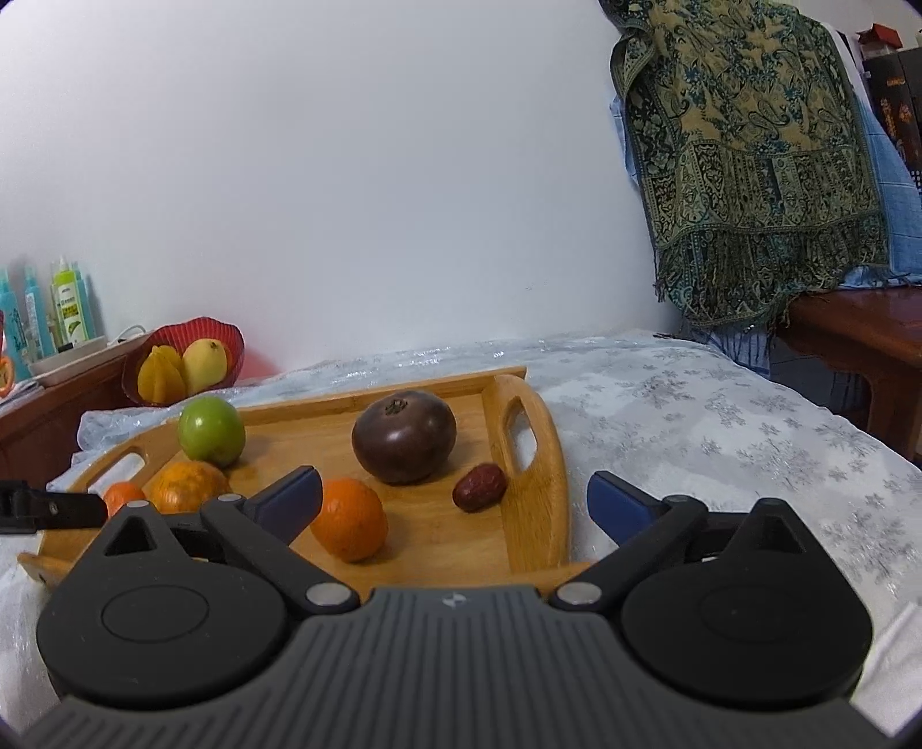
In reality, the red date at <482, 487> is 2.1 centimetres wide.
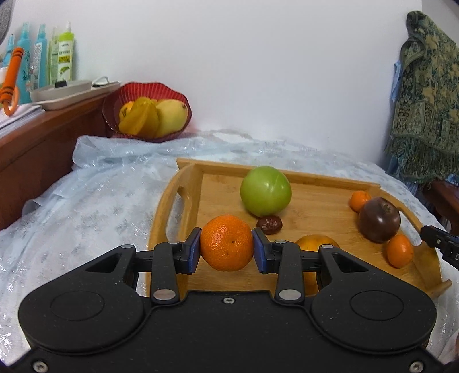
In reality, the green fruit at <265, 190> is 5.8 centimetres wide.
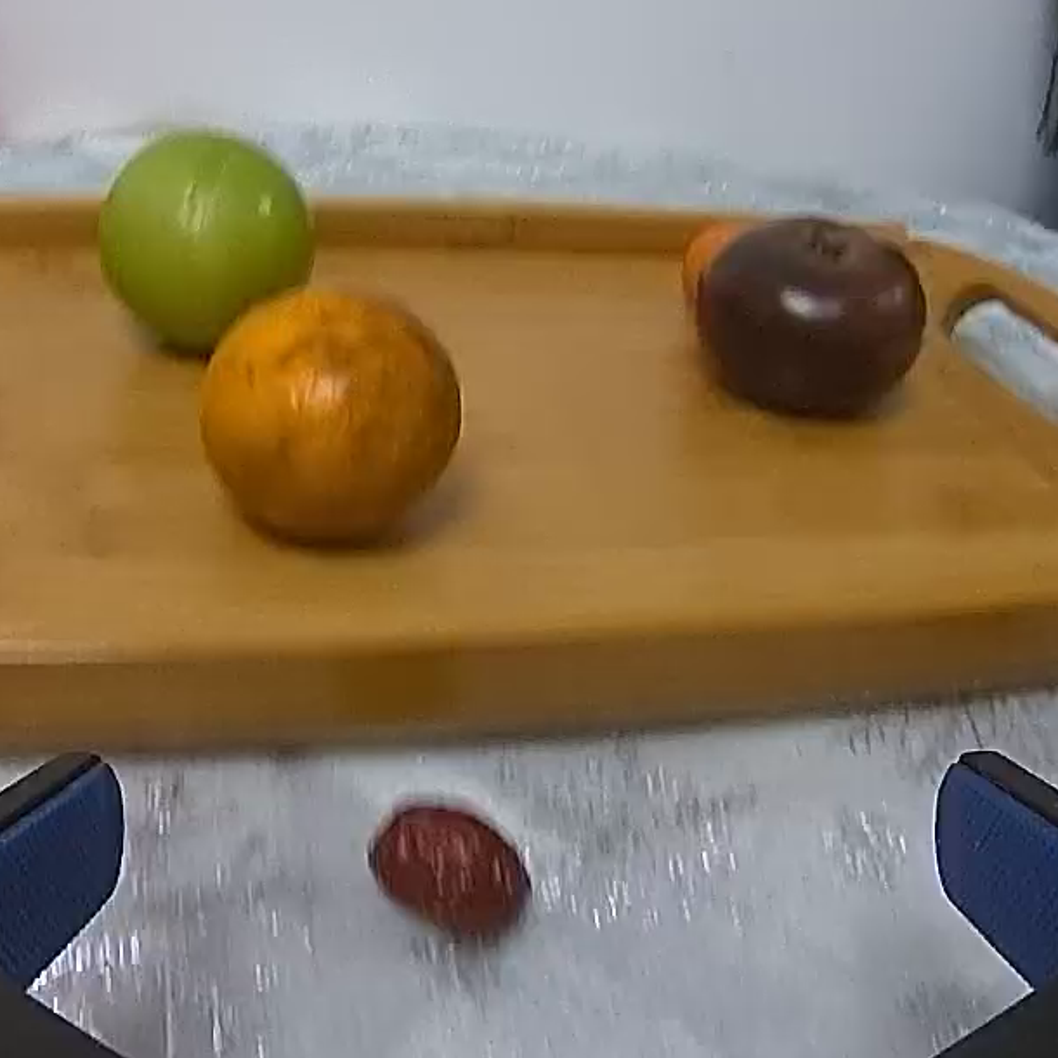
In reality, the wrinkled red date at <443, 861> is 2.6 centimetres wide.
